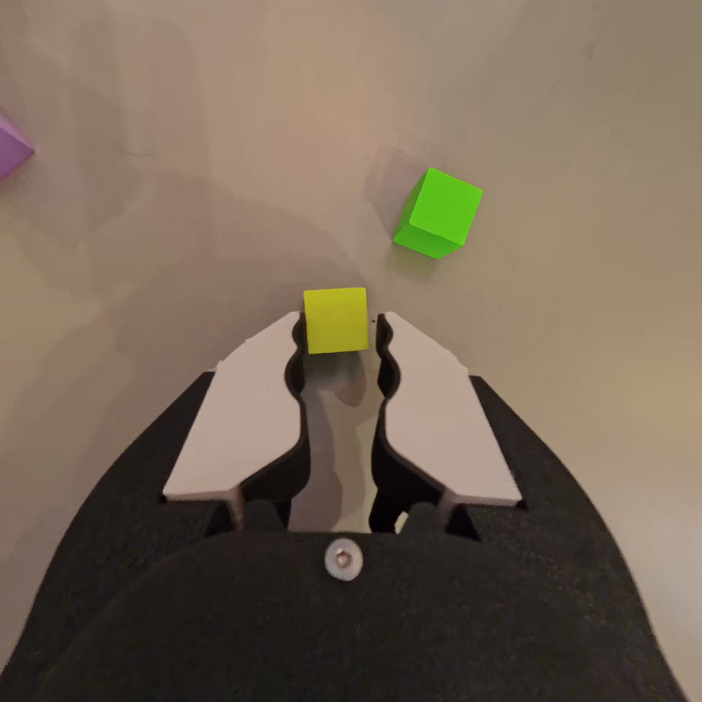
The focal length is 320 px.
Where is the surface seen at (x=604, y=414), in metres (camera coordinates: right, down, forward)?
(0.138, 0.034, 0.178)

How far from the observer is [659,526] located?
187mm

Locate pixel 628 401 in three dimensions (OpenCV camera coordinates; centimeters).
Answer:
(15.2, 2.7, 18.0)

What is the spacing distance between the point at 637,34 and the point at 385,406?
9.66 inches

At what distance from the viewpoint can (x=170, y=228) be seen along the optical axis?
0.138m

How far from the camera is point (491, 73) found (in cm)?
15.6

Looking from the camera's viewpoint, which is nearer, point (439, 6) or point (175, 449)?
point (175, 449)

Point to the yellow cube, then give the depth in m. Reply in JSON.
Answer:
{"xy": [334, 324], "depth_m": 0.126}

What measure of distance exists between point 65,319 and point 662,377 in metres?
0.303

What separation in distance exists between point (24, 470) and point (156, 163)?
147 mm

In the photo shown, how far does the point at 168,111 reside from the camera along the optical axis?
13.4 centimetres

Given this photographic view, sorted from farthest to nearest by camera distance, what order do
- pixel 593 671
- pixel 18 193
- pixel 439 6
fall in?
pixel 439 6 → pixel 18 193 → pixel 593 671

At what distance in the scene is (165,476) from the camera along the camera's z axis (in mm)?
64

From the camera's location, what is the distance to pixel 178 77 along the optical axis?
0.439ft

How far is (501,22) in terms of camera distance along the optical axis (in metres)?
0.155

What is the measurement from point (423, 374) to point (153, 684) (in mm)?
78

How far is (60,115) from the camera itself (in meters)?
0.127

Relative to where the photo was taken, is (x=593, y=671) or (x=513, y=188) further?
(x=513, y=188)
